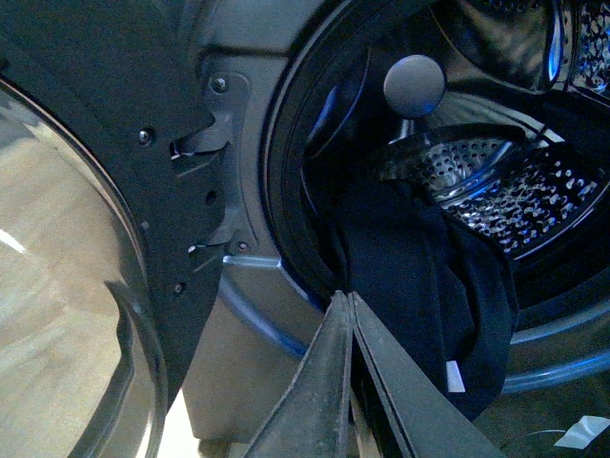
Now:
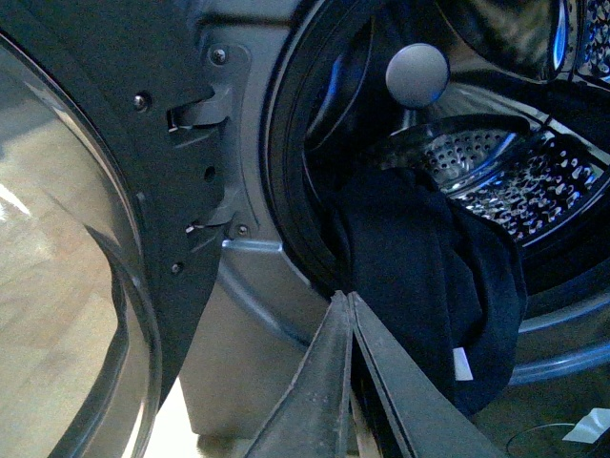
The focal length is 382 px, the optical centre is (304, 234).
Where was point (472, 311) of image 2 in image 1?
[465, 324]
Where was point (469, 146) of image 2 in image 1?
[466, 154]
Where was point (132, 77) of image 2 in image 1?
[137, 114]
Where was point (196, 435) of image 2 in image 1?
[197, 440]
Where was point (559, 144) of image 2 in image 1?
[553, 154]
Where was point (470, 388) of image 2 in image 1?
[463, 399]
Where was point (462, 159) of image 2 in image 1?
[459, 167]
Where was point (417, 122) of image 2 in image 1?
[415, 131]
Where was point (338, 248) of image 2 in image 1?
[336, 263]
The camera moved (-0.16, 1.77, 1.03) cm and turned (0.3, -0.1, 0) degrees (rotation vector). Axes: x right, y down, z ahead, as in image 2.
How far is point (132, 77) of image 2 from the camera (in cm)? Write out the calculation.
In image 1: (137, 114)
Lens distortion: small
Without the rotation = (137, 114) rotated by (-0.3, 0.1, 0) degrees = (138, 116)
Disparity in y = 116 - 77 = 39 px
Pixels from centre = 116 - 234 = -118 px
Depth = (focal length * move down - pixels from centre * move ahead) / disparity = (382 * 1.77 - (-118) * 1.03) / 39 = (676.14 - (-121.54)) / 39 = 797.68 / 39 = 20.5 cm
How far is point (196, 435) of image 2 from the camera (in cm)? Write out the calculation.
In image 1: (197, 440)
Lens distortion: small
Without the rotation = (197, 440) rotated by (-0.3, 0.1, 0) degrees = (197, 442)
Disparity in y = 442 - 435 = 7 px, too small to triangulate
Estimated depth ~ 58.2 cm
